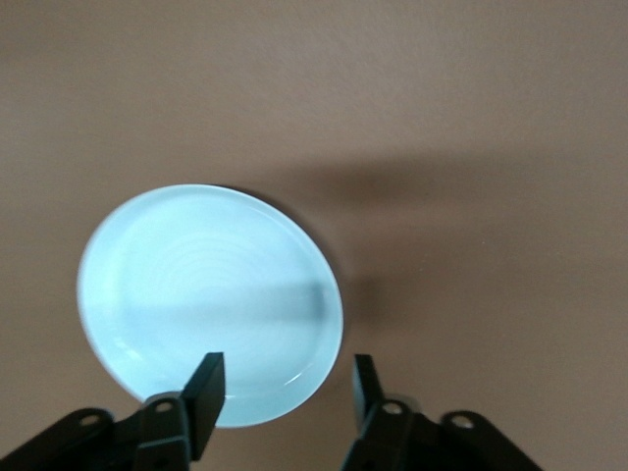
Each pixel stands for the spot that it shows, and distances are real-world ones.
Input: Please give distance of the spot at [569, 288] from the spot at [332, 176].
Output: 17.6 cm
Input: Distance of the spot at [292, 213] relative to the spot at [117, 144]?
Output: 12.7 cm
Input: Point to the plate, then give the depth in centimeters. Answer 'missing' if you can't see it.
Output: [212, 305], 27.9 cm
